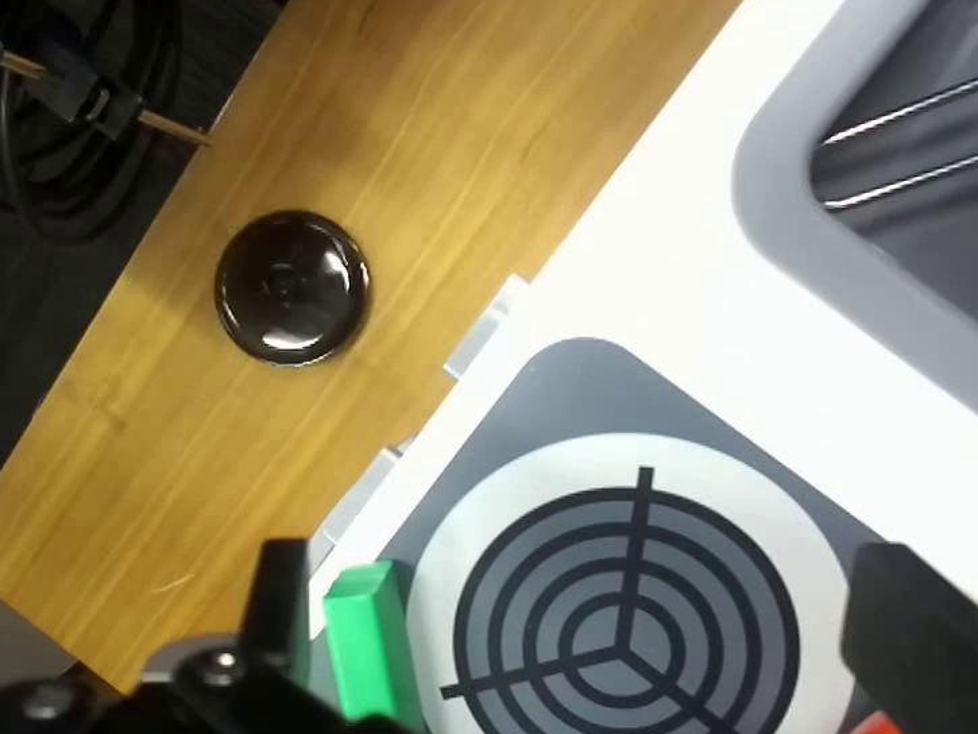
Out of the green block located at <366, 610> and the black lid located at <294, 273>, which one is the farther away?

The farther one is the black lid.

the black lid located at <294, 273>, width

It's about 4.8 in across.

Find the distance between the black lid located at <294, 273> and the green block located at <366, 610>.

I'd say 22.0 in.

